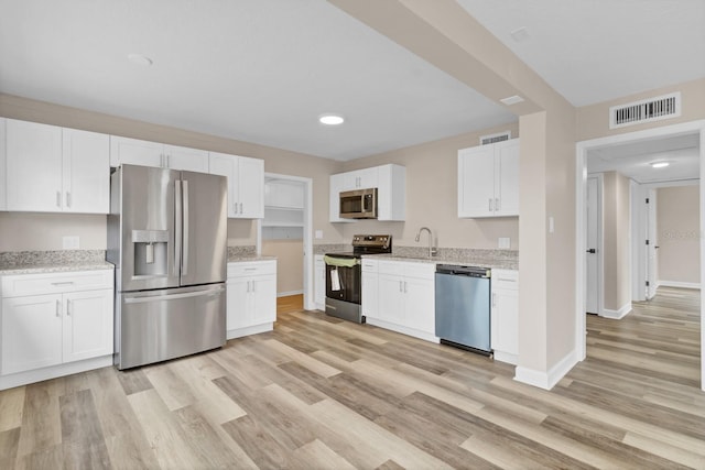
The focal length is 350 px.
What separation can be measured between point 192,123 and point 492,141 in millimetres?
3412

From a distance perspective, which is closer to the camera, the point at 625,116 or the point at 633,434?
the point at 633,434

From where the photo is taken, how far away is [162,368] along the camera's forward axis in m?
3.18

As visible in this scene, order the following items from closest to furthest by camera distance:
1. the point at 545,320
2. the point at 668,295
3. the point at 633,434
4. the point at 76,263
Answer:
1. the point at 633,434
2. the point at 545,320
3. the point at 76,263
4. the point at 668,295

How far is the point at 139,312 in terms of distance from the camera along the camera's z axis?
318 centimetres

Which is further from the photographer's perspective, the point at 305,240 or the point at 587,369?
the point at 305,240

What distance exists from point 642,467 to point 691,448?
1.43 feet

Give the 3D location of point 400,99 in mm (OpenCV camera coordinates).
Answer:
(442, -1249, 3199)

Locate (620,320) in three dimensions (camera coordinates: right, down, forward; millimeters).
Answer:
(3789, 1214, 4902)

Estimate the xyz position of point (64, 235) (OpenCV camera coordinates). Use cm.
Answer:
(-280, 0, 338)

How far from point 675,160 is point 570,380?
13.2 feet

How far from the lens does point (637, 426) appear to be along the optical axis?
87.2 inches

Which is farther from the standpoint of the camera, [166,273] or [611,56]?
[166,273]

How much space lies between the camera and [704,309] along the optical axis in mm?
2684

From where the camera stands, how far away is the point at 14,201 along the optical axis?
292 cm

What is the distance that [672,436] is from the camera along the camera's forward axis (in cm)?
211

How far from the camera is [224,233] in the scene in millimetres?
3703

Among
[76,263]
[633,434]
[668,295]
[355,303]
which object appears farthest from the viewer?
[668,295]

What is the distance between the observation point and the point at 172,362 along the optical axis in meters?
3.31

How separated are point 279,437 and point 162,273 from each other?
2.02 metres

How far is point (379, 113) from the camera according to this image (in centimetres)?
359

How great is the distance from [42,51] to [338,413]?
3200 mm

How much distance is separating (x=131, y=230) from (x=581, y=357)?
14.3 feet
